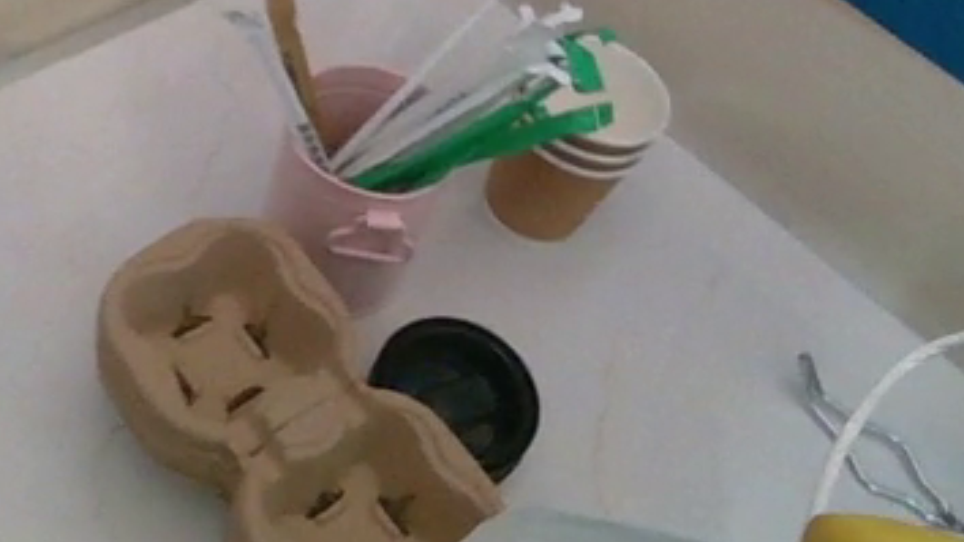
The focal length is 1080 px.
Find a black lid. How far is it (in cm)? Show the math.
Location: (450, 366)
Endpoints: (399, 332), (531, 436)
Apparent size = sqrt((531 - 399)^2 + (436 - 332)^2) = 168 px
Real size: about 8.6 cm
Depth = focal length * real size / apparent size = 1080 * 8.6 / 168 = 55.3 cm
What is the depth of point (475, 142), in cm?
52.6
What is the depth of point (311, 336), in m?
0.515
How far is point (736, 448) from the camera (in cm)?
61.9
